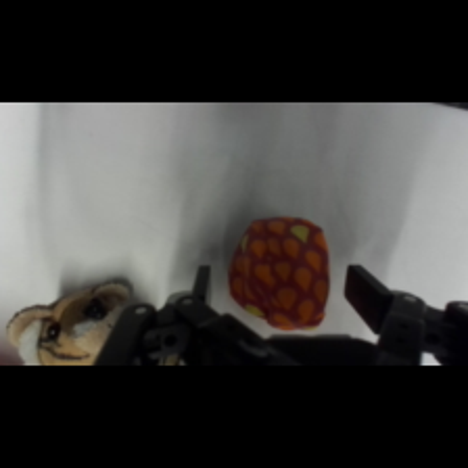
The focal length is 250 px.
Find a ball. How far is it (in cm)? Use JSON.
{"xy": [281, 270], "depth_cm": 13.9}
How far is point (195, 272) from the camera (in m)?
0.184
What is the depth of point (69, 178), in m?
0.171
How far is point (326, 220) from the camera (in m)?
0.181
